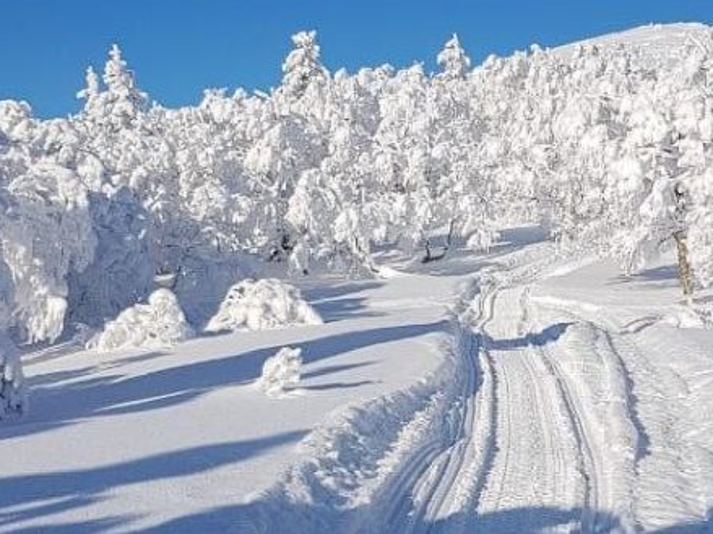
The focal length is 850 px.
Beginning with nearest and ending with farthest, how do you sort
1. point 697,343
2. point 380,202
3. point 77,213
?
1. point 697,343
2. point 77,213
3. point 380,202

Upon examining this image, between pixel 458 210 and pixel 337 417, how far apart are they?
4670 centimetres

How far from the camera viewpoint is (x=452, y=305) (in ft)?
113

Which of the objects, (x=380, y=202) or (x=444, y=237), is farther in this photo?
(x=444, y=237)

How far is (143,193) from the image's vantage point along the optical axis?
47.4 m

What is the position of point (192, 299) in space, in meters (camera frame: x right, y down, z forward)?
(-7.91, 1.56, 43.95)

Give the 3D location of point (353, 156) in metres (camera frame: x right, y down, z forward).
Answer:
(-0.11, -7.86, 60.78)

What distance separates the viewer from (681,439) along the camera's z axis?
1314 centimetres

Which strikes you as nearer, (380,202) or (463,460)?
(463,460)

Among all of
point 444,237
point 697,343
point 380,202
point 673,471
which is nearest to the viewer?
point 673,471

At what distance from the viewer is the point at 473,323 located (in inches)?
1223

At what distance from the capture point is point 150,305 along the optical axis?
2660 cm

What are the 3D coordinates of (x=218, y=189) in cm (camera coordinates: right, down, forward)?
(-761, -445, 4975)

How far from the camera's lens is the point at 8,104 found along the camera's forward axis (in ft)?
142

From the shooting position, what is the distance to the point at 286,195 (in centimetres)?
5276

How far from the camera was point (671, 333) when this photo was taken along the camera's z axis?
24.2m

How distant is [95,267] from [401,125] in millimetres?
39208

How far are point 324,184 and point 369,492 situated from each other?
39.8 metres

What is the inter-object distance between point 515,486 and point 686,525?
225cm

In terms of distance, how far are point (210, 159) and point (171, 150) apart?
3.26m

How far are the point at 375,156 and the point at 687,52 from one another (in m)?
26.5

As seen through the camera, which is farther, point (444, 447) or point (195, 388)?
point (195, 388)

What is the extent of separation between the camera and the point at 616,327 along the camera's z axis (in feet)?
92.1
